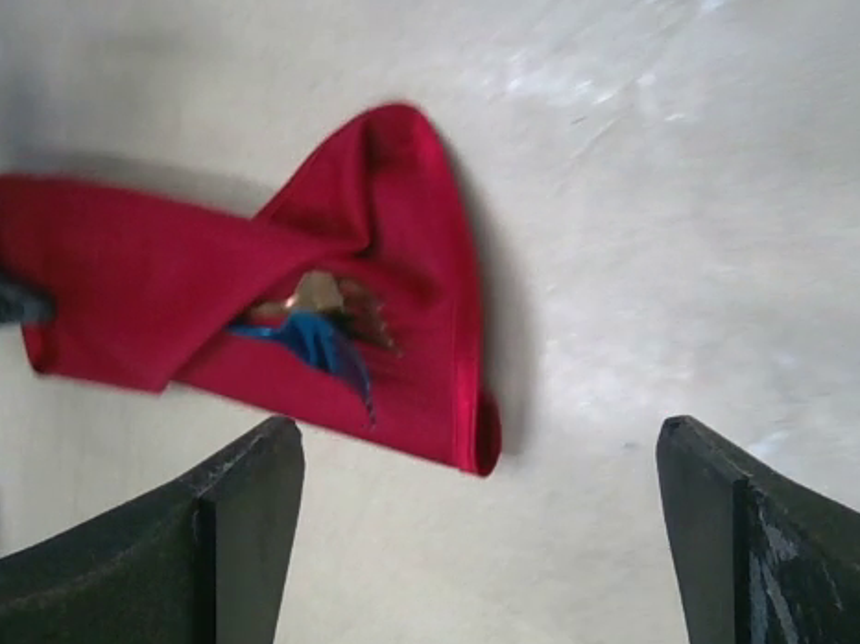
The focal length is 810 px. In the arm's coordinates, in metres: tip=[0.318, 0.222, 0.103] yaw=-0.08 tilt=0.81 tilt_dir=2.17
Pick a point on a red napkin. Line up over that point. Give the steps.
Red napkin: pixel (154, 266)
Going straight down, the gripper lands at: (662, 322)
Gap right in the image ≈ -0.186 m
Gap up in the image ≈ 0.000 m
Image right, in the arm's axes = (cos(yaw), sin(yaw)) = (cos(-0.08), sin(-0.08)) = (0.997, -0.080)
Image up, in the arm's axes = (-sin(yaw), cos(yaw)) = (0.080, 0.997)
Move = gap right × image right + gap up × image up = -0.186 × (0.997, -0.080) + 0.000 × (0.080, 0.997) = (-0.185, 0.015) m
Goal = tip + move = (0.318, 0.222) + (-0.185, 0.015) = (0.133, 0.237) m
Length of the move = √((-0.185)² + 0.015²) = 0.186 m
Lined up before the move (within 0.02 m)? 0.186 ≥ 0.02, so no
